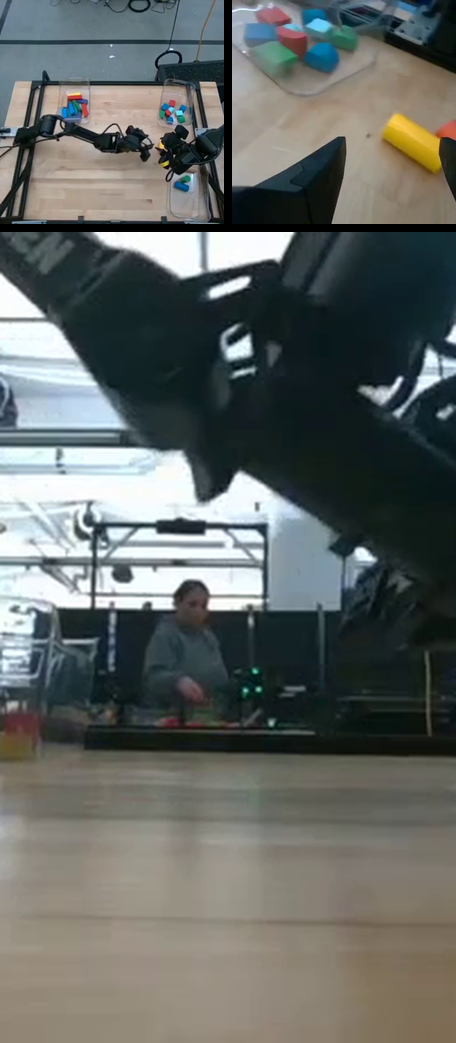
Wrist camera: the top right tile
Prompt: Check whether the yellow cylinder located at (412, 141) sits less than 6 centimetres away from the jaw tips.
Response: No

